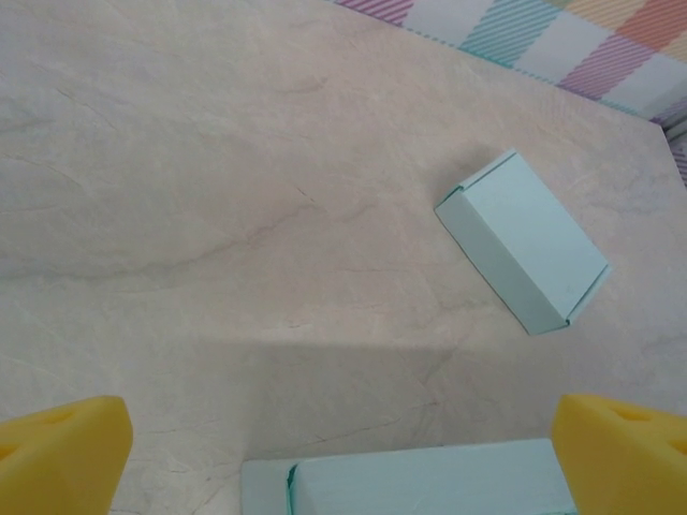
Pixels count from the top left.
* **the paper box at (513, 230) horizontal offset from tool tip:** 16 cm to the right.
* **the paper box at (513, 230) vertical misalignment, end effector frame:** 7 cm down.
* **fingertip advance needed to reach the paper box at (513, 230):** 28 cm.
